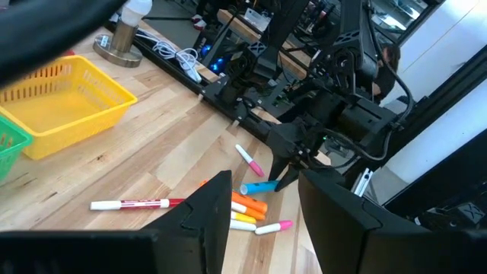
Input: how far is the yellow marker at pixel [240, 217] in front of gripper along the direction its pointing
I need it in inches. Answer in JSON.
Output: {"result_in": 8.7}
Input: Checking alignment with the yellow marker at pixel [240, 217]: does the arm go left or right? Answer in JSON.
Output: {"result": "left"}
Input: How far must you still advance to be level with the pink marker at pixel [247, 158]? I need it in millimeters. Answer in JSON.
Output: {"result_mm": 377}
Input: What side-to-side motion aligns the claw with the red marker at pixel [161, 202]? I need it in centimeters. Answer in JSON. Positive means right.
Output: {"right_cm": -12.0}
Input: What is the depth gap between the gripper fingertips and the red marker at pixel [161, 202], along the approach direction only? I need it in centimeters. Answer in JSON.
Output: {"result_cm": 17.7}
